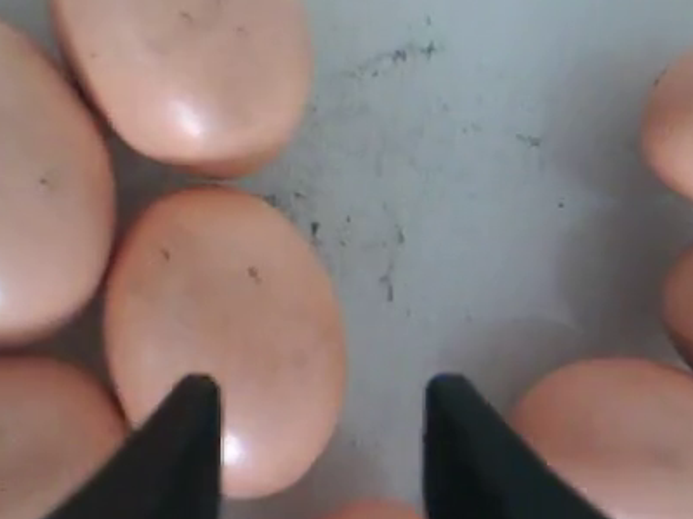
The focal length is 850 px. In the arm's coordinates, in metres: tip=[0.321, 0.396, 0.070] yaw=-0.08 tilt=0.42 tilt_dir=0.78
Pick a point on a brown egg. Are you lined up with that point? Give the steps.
Brown egg: at (178, 13)
Where the gripper would land: (290, 391)
Offset right in the picture ≈ -0.019 m
Offset up in the picture ≈ 0.062 m
Picture right, in the arm's axes = (cos(yaw), sin(yaw)) = (cos(-0.08), sin(-0.08)) = (0.997, -0.080)
Picture up, in the arm's axes = (-sin(yaw), cos(yaw)) = (0.080, 0.997)
Move = offset right × picture right + offset up × picture up = -0.019 × (0.997, -0.080) + 0.062 × (0.080, 0.997) = (-0.014, 0.063) m
Target = tip + move = (0.321, 0.396) + (-0.014, 0.063) = (0.307, 0.459) m
Length of the move = √((-0.014)² + 0.063²) = 0.065 m
Lined up (within 0.02 m)? 0.065 ≥ 0.02, so no
